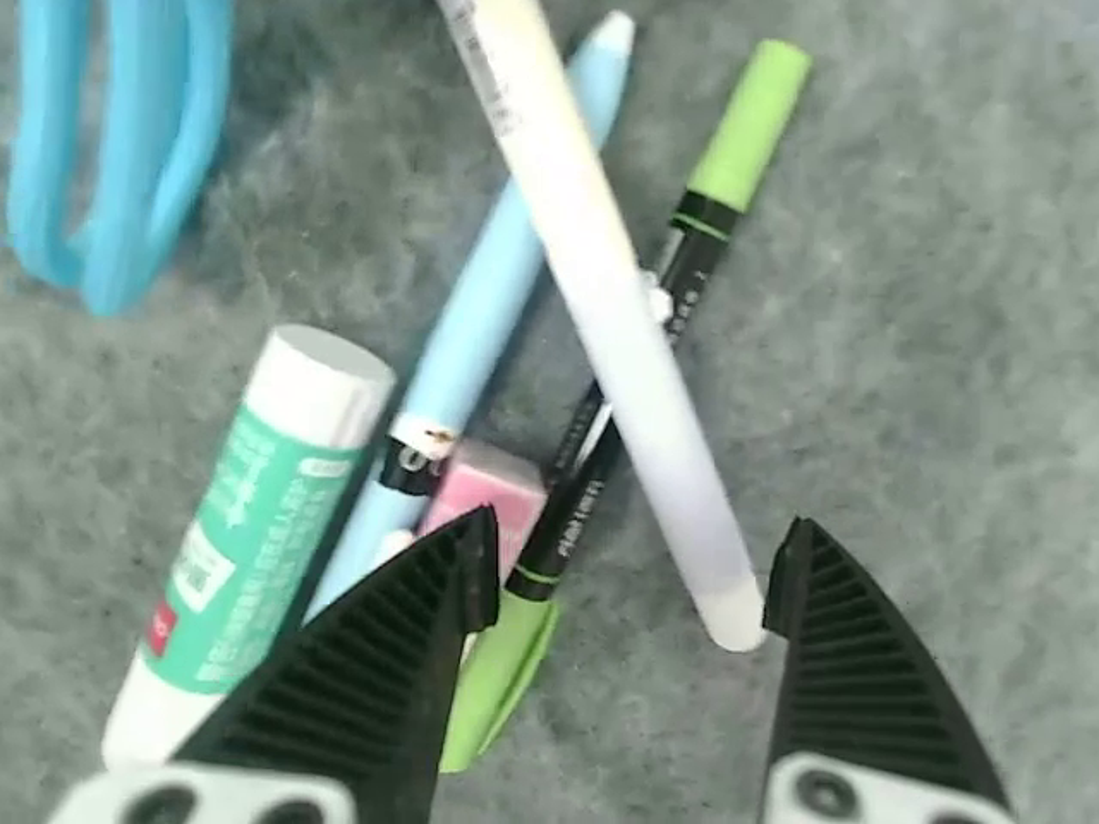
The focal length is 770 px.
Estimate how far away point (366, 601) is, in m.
0.104
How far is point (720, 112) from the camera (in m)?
0.128
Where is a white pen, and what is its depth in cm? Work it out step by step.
Pixel: (593, 309)
Edge pixels: (578, 332), (649, 302)
Size in pixels = sqrt((649 - 578)^2 + (332 - 302)^2) = 77 px
Physical size: about 1.2 cm
Distance = focal length * physical size / size in pixels = 770 * 1.2 / 77 = 12.0 cm
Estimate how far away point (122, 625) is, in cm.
14.2
